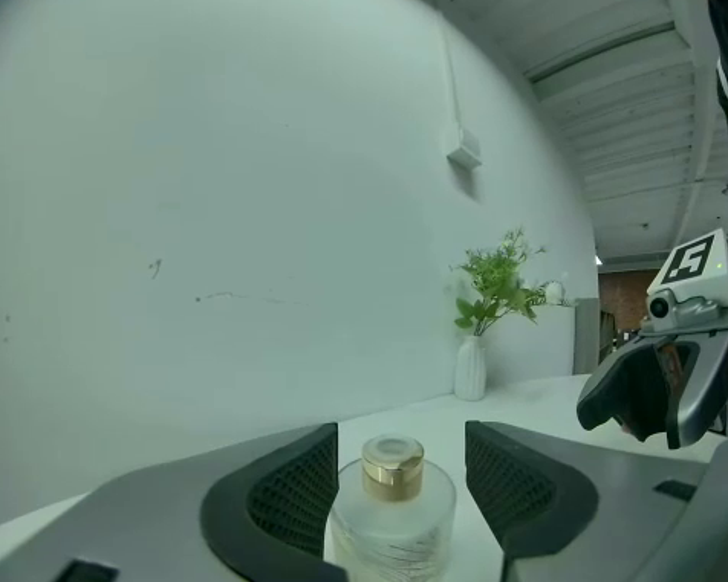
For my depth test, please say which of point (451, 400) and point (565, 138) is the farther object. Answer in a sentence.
For point (451, 400) versus point (565, 138), the deeper object is point (565, 138).
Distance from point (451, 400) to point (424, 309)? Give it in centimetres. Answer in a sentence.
The direct distance between point (424, 309) and point (451, 400) works out to 19.7cm.
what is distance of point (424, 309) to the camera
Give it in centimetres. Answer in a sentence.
Point (424, 309) has a depth from the camera of 43.4cm.
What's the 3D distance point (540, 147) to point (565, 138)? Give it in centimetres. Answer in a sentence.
Measured in 3D, the distance from point (540, 147) to point (565, 138) is 107.1cm.
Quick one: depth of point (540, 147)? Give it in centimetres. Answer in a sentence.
The z-distance from the camera to point (540, 147) is 92.3cm.
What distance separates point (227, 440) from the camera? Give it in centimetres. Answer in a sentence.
Point (227, 440) has a depth from the camera of 25.9cm.
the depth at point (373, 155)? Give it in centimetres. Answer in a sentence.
The camera sees point (373, 155) at a depth of 41.6cm.
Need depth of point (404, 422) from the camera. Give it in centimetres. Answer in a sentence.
The z-distance from the camera to point (404, 422) is 32.5cm.
